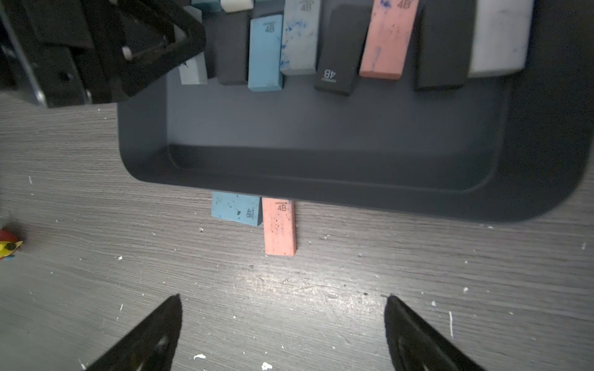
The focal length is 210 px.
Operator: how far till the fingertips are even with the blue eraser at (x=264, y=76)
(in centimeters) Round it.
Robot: About 11cm, forward only.
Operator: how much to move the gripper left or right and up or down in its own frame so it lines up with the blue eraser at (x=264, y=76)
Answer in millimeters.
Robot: Go 18mm to the left and 87mm up.
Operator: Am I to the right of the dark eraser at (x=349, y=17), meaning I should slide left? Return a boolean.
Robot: False
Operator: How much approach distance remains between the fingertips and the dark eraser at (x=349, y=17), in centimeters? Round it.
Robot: Around 10cm forward.
